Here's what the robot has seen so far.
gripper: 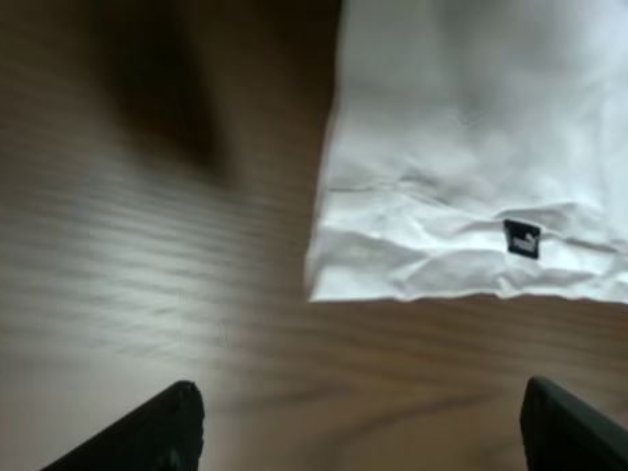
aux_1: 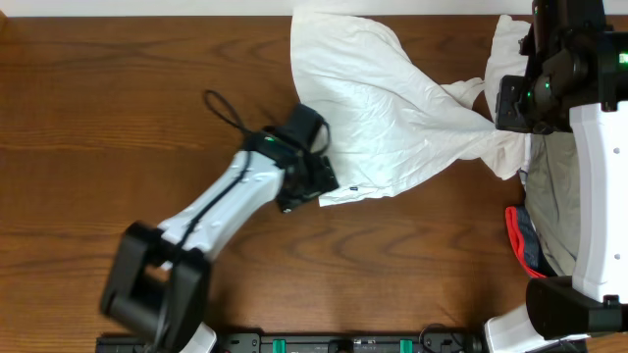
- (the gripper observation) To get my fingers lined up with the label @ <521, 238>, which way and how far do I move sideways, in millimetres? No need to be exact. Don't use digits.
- Sixty-five millimetres to the right.
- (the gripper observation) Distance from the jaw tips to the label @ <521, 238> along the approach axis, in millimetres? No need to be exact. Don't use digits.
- Eighty-two millimetres.
